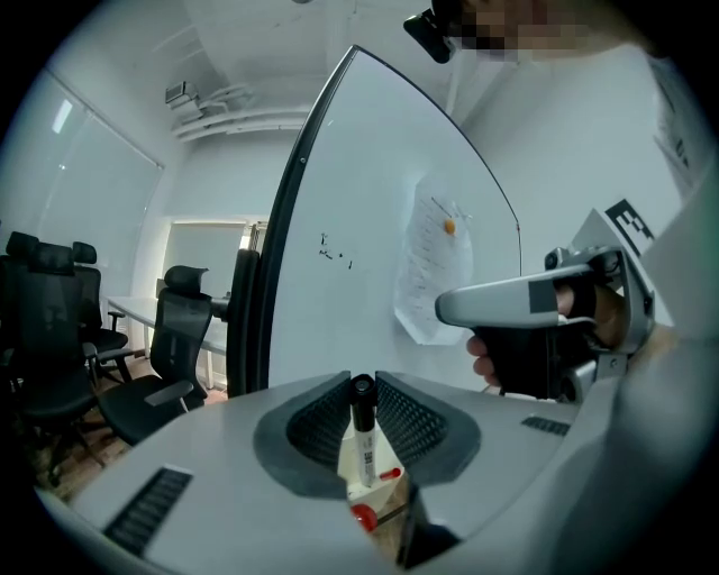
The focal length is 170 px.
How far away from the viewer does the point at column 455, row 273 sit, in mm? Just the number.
313
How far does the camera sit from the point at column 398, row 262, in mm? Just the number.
233
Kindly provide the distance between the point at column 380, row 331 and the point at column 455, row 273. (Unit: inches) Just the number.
8.2
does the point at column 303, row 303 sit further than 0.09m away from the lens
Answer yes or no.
Yes
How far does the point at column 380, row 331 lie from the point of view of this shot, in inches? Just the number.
8.7
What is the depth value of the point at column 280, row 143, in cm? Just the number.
147.7
